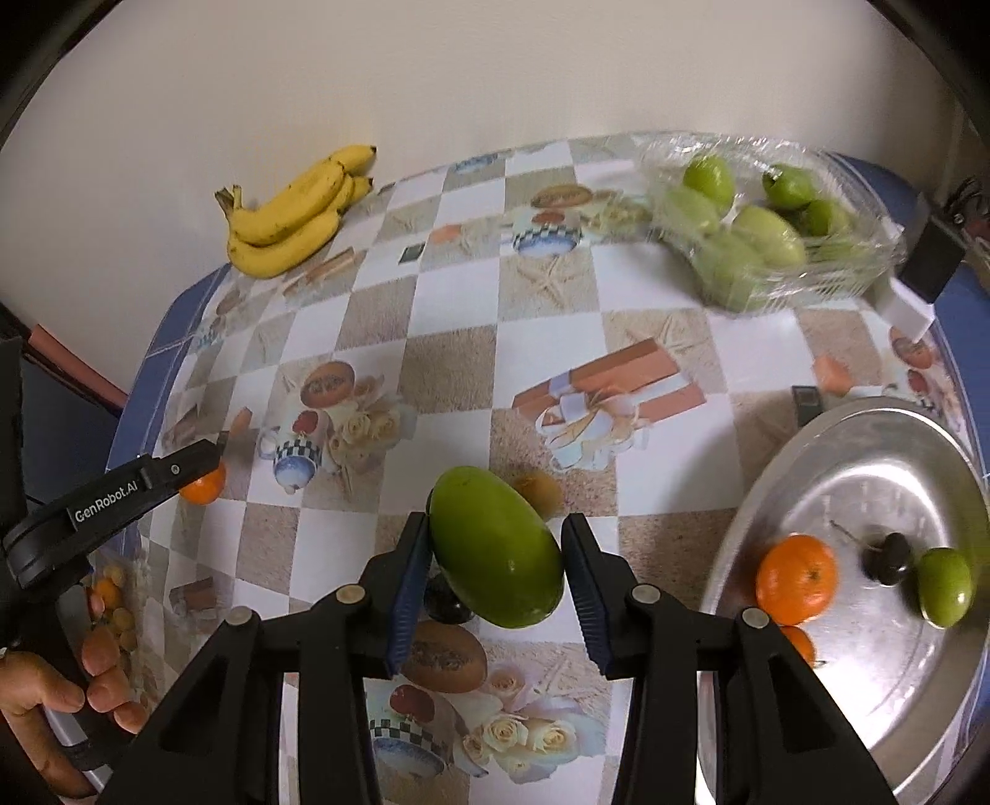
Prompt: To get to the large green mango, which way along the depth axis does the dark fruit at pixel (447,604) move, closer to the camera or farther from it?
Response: Closer.

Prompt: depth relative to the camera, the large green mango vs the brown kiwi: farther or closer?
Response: Closer.

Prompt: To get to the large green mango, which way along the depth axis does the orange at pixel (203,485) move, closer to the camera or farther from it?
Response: Closer.

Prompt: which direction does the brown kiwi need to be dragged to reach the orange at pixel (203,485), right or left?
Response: Left.

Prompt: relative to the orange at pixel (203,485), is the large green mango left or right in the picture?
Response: Right.

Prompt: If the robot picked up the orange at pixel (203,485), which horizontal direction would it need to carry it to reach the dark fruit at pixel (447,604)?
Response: Right.

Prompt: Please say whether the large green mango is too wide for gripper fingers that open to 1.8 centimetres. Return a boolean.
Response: True

